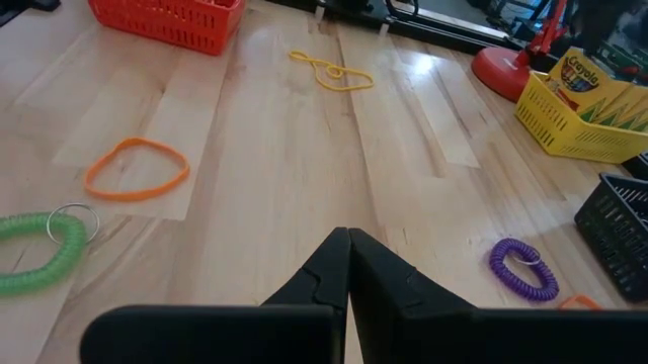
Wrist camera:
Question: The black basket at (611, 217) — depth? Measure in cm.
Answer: 28.1 centimetres.

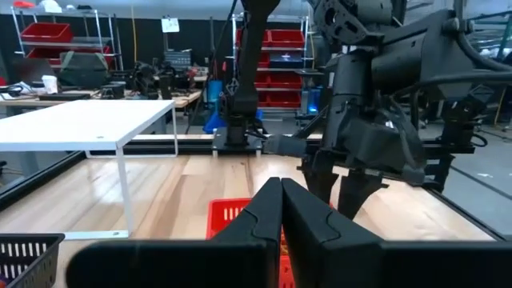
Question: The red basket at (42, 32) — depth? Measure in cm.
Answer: 349.9 centimetres.

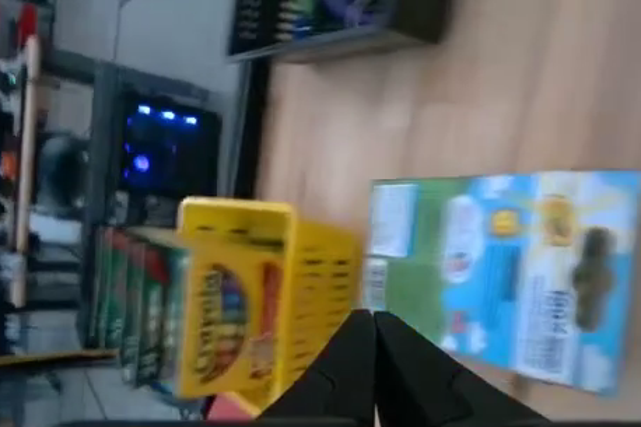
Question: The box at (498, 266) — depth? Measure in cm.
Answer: 16.7 centimetres.

